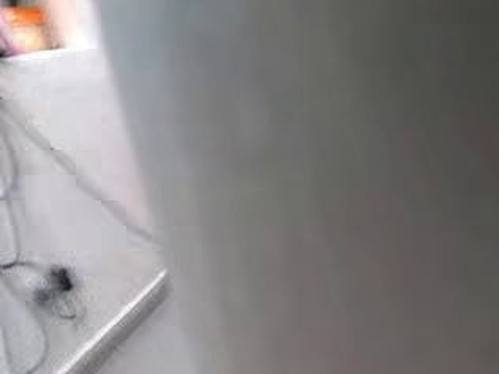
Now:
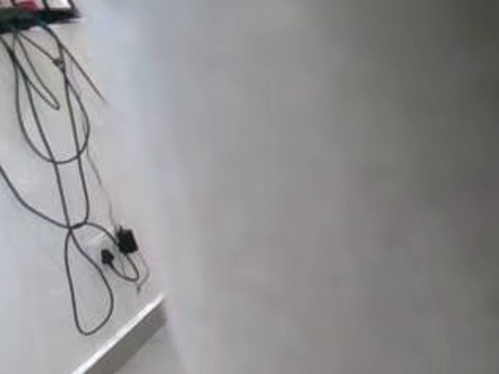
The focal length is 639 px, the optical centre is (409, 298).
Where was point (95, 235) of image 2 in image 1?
[27, 275]
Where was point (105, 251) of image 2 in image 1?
[37, 291]
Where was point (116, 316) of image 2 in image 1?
[52, 356]
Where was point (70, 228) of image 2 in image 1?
out of view
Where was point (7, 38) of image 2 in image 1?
out of view
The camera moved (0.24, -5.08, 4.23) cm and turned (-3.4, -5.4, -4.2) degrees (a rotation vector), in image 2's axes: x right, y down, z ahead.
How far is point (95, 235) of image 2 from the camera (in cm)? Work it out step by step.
Same point in image 1: (27, 275)
Lens distortion: small
With the camera's turn undone = (27, 275) rotated by (3.4, 5.4, 4.2) degrees = (107, 214)
Shift in y = 214 - 235 = -21 px
Pixels from centre = 214 - 298 = -84 px
Depth = (focal length × move down - pixels from centre × move ahead) / shift = (639 × (-5.08) - (-84) × 4.23) / (-21) = (-3246.12 - (-355.32)) / (-21) = -2890.8 / (-21) = 137.7 cm
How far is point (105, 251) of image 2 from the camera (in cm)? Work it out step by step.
Same point in image 1: (37, 291)
Lens distortion: small
With the camera's turn undone = (37, 291) rotated by (3.4, 5.4, 4.2) degrees = (115, 230)
Shift in y = 230 - 251 = -21 px
Pixels from centre = 230 - 298 = -68 px
Depth = (focal length × move down - pixels from centre × move ahead) / shift = (639 × (-5.08) - (-68) × 4.23) / (-21) = (-3246.12 - (-287.64)) / (-21) = -2958.48 / (-21) = 140.9 cm
